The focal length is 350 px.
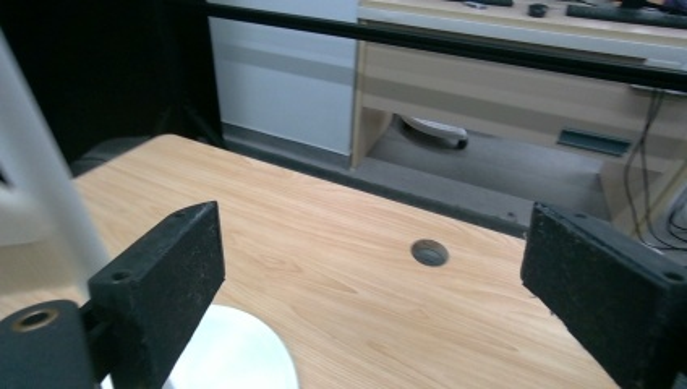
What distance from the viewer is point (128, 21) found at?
4.698 feet

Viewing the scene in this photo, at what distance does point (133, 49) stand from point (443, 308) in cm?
166.6

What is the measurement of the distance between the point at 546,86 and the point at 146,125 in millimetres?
1717

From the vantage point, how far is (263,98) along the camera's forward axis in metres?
1.72

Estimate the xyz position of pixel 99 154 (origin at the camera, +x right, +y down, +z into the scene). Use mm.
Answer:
(-1050, -170, 1510)

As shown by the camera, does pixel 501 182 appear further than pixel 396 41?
Yes

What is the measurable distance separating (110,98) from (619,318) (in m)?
1.80

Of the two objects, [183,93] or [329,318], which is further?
[183,93]

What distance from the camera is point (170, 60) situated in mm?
1369

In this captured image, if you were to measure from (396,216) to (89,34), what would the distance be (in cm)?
145.8

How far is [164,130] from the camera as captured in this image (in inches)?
61.22

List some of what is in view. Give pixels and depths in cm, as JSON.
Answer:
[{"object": "pole", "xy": [41, 195], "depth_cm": 14.3}]

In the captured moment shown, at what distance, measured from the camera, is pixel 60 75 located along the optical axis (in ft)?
4.21

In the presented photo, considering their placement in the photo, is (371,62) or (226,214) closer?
(226,214)

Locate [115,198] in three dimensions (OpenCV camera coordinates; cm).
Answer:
(-34.0, 0.7, 52.5)

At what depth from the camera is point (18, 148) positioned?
0.426 ft

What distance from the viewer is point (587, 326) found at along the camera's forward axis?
0.247 feet

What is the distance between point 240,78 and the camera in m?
1.71
